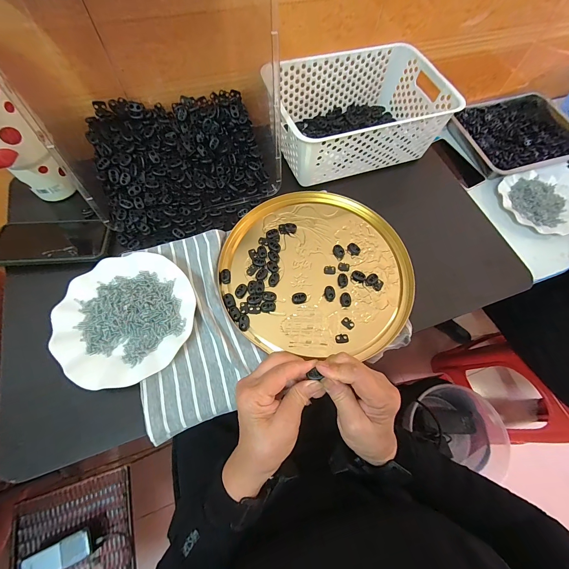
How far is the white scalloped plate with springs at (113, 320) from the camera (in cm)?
38.1
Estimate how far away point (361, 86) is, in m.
0.455
